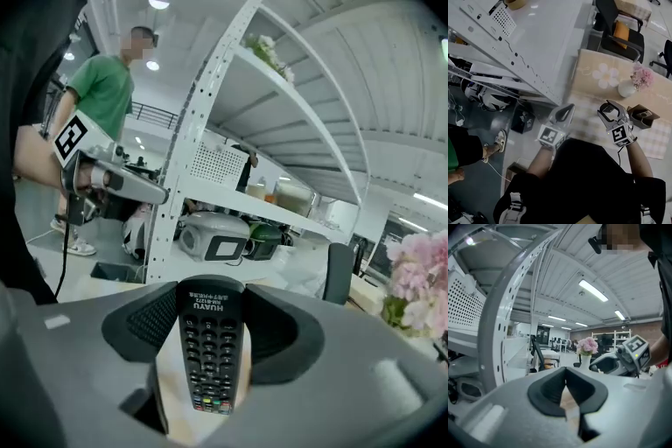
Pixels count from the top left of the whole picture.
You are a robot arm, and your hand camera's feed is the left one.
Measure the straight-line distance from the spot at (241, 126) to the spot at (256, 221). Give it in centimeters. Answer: Roughly 64.6 cm.
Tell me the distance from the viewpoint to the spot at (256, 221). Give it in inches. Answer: Close to 38.1 in.
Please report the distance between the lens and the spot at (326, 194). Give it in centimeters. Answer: Maybe 146.0 cm.
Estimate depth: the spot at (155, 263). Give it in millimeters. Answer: Maybe 318 mm.
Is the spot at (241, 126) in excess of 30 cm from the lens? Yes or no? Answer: yes
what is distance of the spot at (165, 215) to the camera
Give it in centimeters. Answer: Depth: 28.5 cm.
